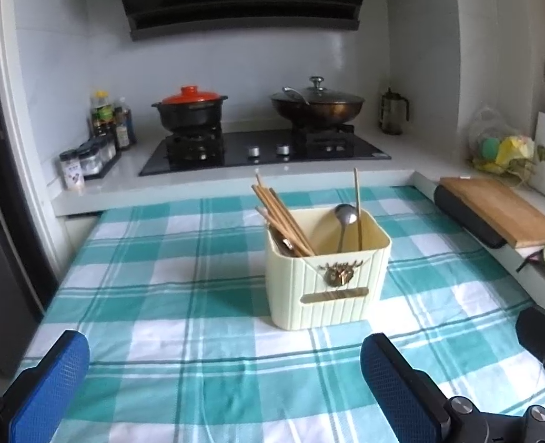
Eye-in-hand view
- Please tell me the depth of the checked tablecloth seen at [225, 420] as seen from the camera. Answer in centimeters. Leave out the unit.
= 31.6
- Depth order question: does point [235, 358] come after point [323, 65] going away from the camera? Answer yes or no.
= no
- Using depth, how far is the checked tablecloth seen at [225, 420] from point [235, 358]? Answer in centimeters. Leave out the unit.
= 9.5
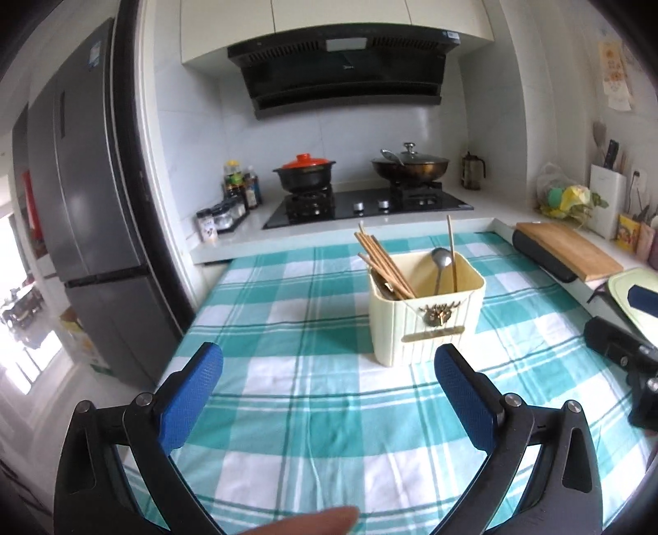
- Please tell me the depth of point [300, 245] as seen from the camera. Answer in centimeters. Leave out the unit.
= 76.2
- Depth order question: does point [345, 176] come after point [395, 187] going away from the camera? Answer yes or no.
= yes
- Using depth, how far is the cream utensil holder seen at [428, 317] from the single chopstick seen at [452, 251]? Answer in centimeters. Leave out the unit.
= 14.7
